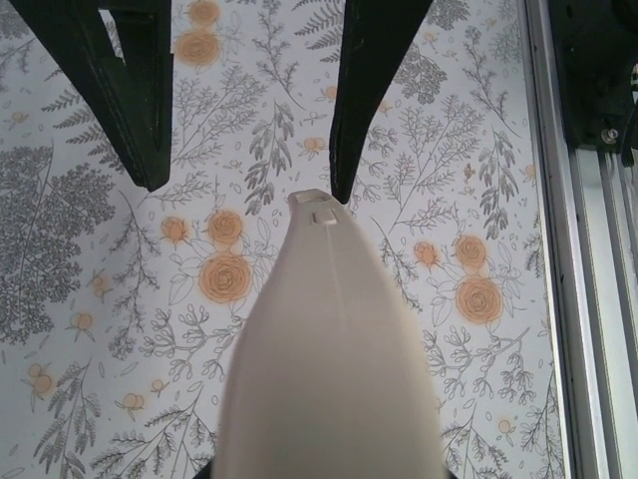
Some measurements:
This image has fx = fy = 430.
Which of the two, the spot at x=92, y=168 or the spot at x=72, y=413, is further from the camera?
Answer: The spot at x=92, y=168 sits farther back.
what is distance of the spot at x=579, y=190 to the camera
Answer: It's about 39.3 centimeters away.
Need depth of the spot at x=539, y=287 from the camera.
Answer: The camera is 36.1 centimeters from the spot at x=539, y=287.
Tell me whether the spot at x=593, y=164 is closer to the camera than the spot at x=504, y=330. Return a boolean.
Answer: false
What's the depth of the spot at x=186, y=73 in this frame?
Answer: About 37.9 centimeters from the camera.
